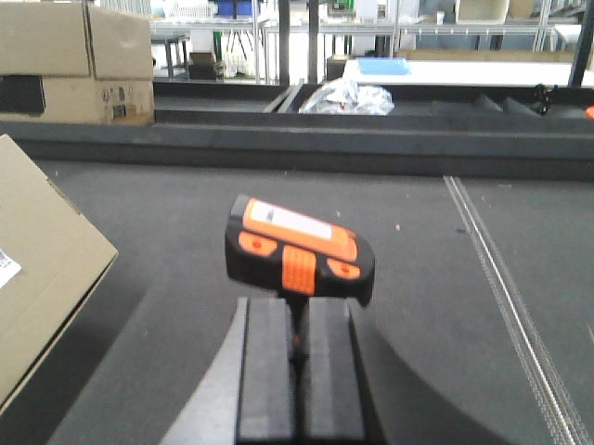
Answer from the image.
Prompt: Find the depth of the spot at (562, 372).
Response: roughly 424 millimeters

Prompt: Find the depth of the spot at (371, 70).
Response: roughly 2124 millimeters

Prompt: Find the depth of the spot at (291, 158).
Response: roughly 888 millimeters

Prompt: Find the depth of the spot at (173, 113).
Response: roughly 1161 millimeters

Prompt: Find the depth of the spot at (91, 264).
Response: roughly 458 millimeters

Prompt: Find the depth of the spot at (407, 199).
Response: roughly 767 millimeters

